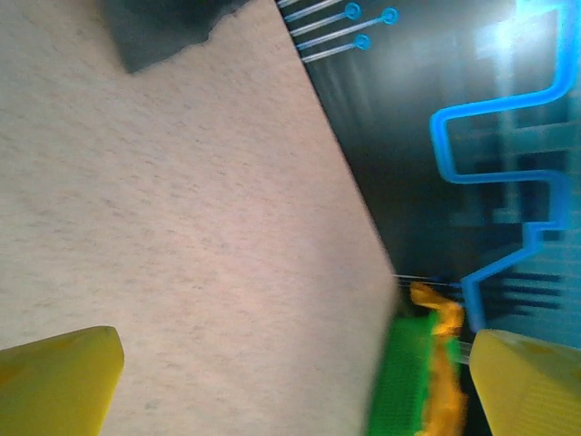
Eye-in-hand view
Seen from the camera, the dark shirt @ 168,27 lies at a depth of 0.242 metres.
The distance of the dark shirt @ 168,27 from the green basket @ 404,377 is about 0.662 metres.
The segment joining the point at 526,416 and the point at 338,272 has a length of 0.490 metres.
The distance between the camera and the green basket @ 404,377 comes out to 0.651 metres.
The range from the camera to the point at 338,272 is 0.560 metres.
